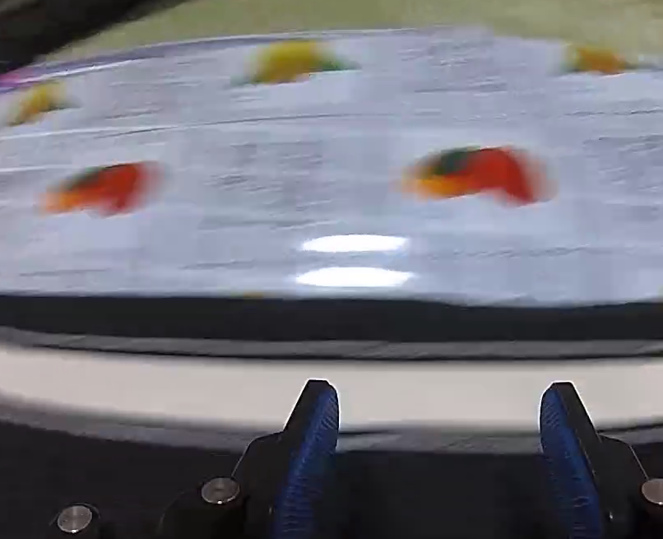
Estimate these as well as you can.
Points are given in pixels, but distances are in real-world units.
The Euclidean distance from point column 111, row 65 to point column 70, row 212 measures 195 millimetres.
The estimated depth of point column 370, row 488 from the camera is 182 millimetres.
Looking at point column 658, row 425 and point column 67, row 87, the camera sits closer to point column 658, row 425.
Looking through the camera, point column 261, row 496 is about 81 millimetres away.
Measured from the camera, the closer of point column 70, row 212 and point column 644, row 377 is point column 644, row 377.
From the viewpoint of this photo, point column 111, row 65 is 422 millimetres away.
